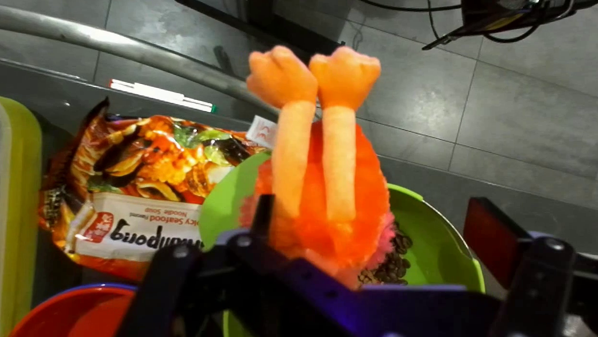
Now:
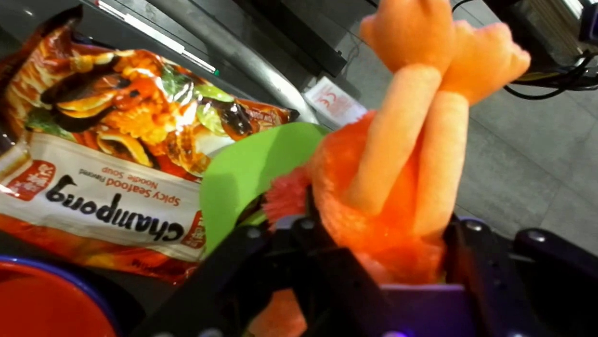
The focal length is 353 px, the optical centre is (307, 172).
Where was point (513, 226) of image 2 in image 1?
[572, 162]
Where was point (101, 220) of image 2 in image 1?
[151, 247]
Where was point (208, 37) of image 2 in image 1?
[203, 79]
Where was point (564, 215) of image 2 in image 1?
out of view
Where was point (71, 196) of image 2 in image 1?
[127, 234]
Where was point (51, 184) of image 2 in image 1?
[113, 228]
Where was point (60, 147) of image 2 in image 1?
[113, 200]
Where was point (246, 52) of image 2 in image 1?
[236, 82]
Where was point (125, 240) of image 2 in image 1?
hidden
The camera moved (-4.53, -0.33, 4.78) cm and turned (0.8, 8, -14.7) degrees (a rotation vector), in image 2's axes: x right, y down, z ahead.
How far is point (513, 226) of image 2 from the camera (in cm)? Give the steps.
Same point in image 1: (572, 162)
Lens distortion: small
With the camera's turn undone = (572, 162) rotated by (-0.8, -8, 14.7) degrees = (496, 223)
Shift in x = 496 - 513 = -17 px
Pixels from centre = 496 - 307 = 189 px
Depth = (focal length * move right - pixels from centre * move ahead) / shift = (353 * (-4.53) - 189 * 4.78) / (-17) = (-1599.09 - 903.42) / (-17) = -2502.51 / (-17) = 147.2 cm
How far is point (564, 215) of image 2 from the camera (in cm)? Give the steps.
Same point in image 1: out of view, so can't triangulate
Depth by eye ~ 153.3 cm
